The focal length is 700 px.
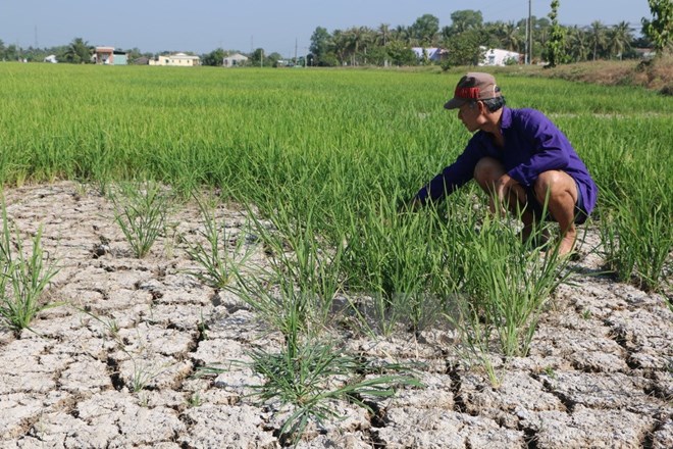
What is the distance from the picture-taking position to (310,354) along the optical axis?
170 cm

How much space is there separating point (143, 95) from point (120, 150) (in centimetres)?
598

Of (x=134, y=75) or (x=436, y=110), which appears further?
(x=134, y=75)

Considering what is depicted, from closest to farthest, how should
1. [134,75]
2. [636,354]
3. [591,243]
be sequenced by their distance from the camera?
[636,354]
[591,243]
[134,75]

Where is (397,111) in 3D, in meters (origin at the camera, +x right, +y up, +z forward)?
(0.68, 1.25, 7.80)

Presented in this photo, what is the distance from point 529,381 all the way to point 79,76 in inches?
755

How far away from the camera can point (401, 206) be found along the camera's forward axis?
2.95 metres

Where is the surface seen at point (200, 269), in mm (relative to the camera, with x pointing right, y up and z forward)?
(-503, -168, 2594)

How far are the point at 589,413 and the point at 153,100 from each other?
8.26m

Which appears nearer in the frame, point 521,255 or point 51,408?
point 51,408

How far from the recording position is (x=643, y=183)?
3047 mm

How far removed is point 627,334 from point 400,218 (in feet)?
2.72

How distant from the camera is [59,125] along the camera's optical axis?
5094mm

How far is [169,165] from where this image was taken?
367 centimetres

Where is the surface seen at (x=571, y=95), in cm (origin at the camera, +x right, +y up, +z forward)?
(399, 219, 1191)

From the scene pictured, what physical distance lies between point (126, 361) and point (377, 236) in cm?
79

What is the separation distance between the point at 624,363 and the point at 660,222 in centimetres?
68

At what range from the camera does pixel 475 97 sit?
8.05 ft

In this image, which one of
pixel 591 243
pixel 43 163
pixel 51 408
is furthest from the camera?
pixel 43 163

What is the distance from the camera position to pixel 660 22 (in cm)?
2020

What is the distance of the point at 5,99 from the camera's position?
27.0ft

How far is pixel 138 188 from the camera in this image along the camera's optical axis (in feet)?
11.0

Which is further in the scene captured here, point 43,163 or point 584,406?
point 43,163
